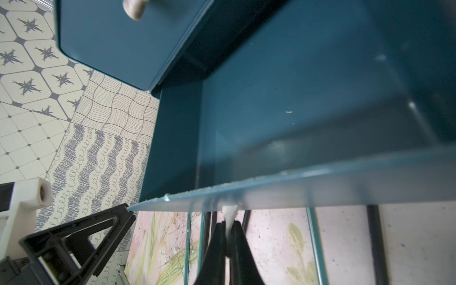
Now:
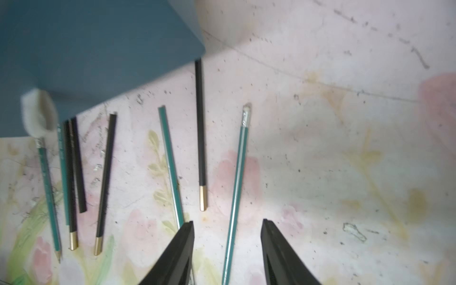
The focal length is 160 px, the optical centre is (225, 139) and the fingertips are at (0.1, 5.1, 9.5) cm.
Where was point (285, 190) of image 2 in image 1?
out of view
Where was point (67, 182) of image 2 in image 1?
[203, 246]
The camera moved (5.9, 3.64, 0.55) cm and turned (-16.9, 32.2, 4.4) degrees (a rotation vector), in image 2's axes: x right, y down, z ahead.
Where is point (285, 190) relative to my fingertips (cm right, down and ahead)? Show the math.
Match in image 1: out of view, so can't triangulate
Depth ≈ 14.8 cm
Right of the camera ≈ 5.5 cm
Down from the camera ≈ 4.4 cm
Offset = (right, down, depth) - fingertips = (5.5, 4.4, 14.8) - (0.1, 5.1, 9.5) = (5.4, -0.7, 5.3) cm
Between the fingers? no
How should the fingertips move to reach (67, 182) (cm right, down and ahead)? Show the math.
Match in image 1: (203, 246)
Lens distortion: small
Corrected for the turn = (203, 246) rotated by (16.9, -32.2, -4.4) degrees = (112, 209)
Parallax in x = 112 - 67 = 45 px
Pixels from centre = 112 - 225 = -113 px
Depth = (focal length × move right - pixels from centre × move ahead) / parallax = (160 × 5.9 - (-113) × 0.55) / 45 = (944 - (-62.15)) / 45 = 1006.15 / 45 = 22.4 cm
Right of the camera ≈ -22.2 cm
Down from the camera ≈ 5.6 cm
Offset = (right, down, depth) - fingertips = (-22.2, 5.6, 22.4) - (0.1, 5.1, 9.5) = (-22.3, 0.5, 12.9) cm
Between the fingers? no
